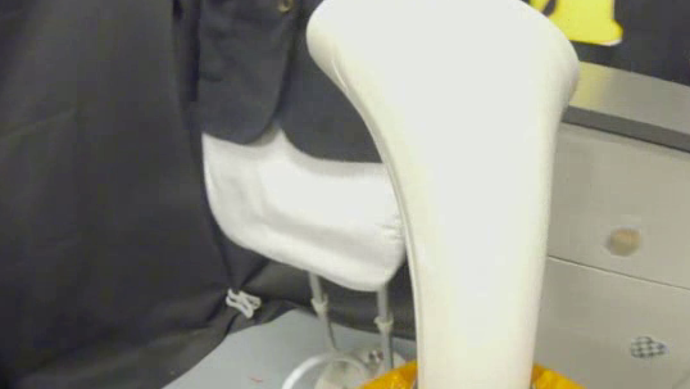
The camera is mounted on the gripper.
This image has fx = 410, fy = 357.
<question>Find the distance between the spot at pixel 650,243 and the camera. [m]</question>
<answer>0.254 m</answer>
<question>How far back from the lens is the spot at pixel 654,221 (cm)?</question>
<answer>24.5 cm</answer>
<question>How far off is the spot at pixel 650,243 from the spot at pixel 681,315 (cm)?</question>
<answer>10.3 cm</answer>
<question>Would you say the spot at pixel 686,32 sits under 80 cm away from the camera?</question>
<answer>Yes</answer>
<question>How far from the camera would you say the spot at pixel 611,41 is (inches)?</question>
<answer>20.8 in</answer>
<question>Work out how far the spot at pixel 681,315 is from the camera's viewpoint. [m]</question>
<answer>0.263 m</answer>
